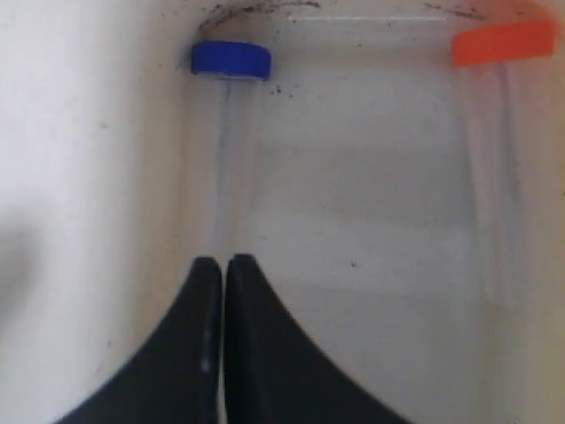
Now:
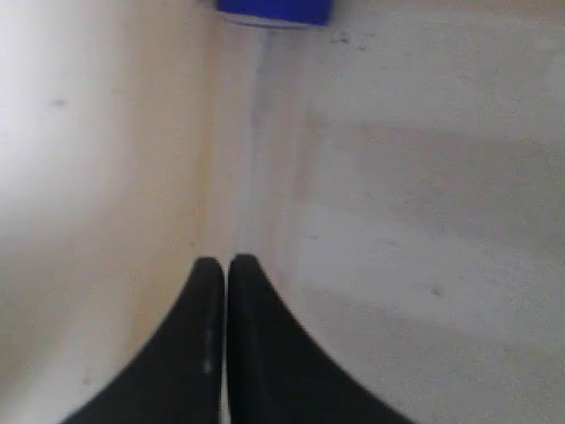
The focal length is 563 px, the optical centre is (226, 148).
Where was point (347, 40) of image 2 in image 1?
[281, 91]
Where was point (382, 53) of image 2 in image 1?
[305, 98]
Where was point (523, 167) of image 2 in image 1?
[402, 168]
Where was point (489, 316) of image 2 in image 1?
[392, 276]
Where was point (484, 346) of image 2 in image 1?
[391, 299]
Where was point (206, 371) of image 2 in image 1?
on the gripper
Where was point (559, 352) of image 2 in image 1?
[440, 295]
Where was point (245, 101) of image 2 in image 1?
[211, 136]
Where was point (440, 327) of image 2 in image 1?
[360, 290]
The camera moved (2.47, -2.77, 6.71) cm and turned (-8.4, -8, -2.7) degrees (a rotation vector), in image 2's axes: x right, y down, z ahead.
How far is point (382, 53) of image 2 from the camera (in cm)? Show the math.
Match in image 1: (305, 98)
Lens distortion: small
Corrected for the turn = (305, 98) rotated by (8.4, 8, 2.7) degrees = (395, 16)
Parallax in y = 16 - 53 = -37 px
Pixels from centre = 16 - 148 = -132 px
Depth = (focal length · move down - pixels from centre · move ahead) / parallax = (563 · (-2.77) - (-132) · 6.71) / (-37) = (-1559.51 - (-885.72)) / (-37) = -673.79 / (-37) = 18.2 cm
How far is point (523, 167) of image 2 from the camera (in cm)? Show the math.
Match in image 1: (402, 168)
Lens distortion: small
Corrected for the turn = (402, 168) rotated by (8.4, 8, 2.7) degrees = (495, 95)
Parallax in y = 95 - 167 = -72 px
Pixels from centre = 95 - 148 = -53 px
Depth = (focal length · move down - pixels from centre · move ahead) / parallax = (563 · (-2.77) - (-53) · 6.71) / (-72) = (-1559.51 - (-355.63)) / (-72) = -1203.88 / (-72) = 16.7 cm
